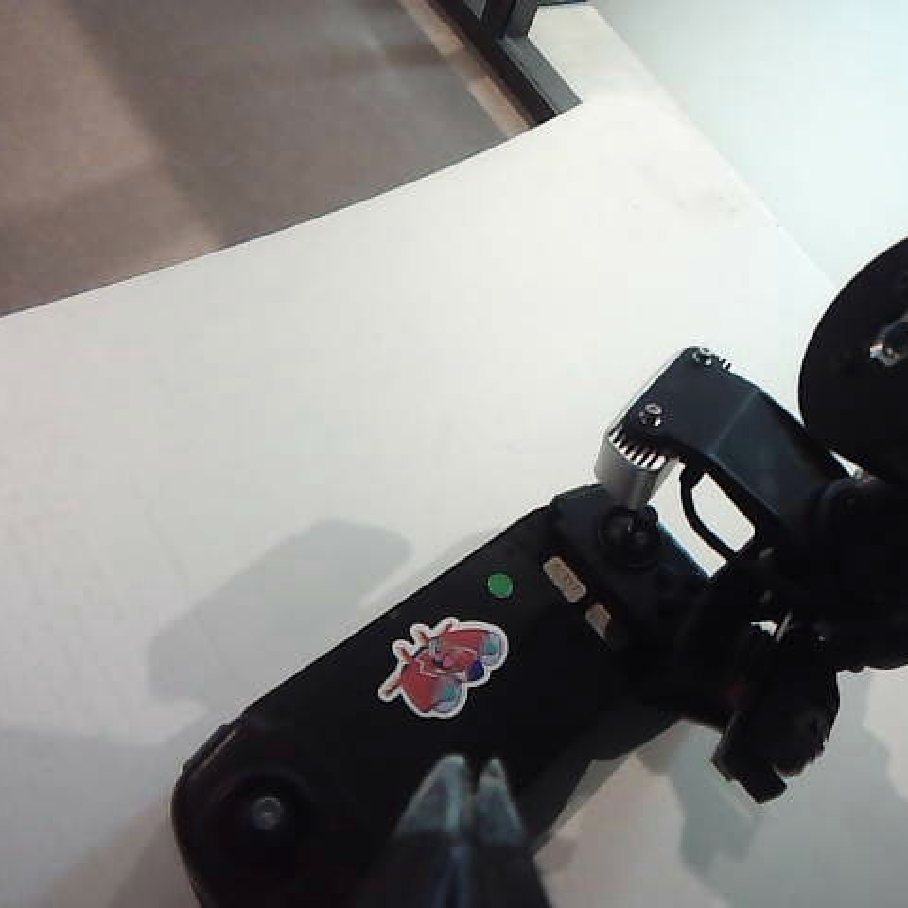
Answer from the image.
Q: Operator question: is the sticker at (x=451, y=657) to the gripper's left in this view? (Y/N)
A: Y.
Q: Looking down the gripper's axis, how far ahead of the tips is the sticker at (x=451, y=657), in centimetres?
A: 18.2
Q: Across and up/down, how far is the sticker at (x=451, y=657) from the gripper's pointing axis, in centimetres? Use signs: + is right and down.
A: -3.1, 14.4
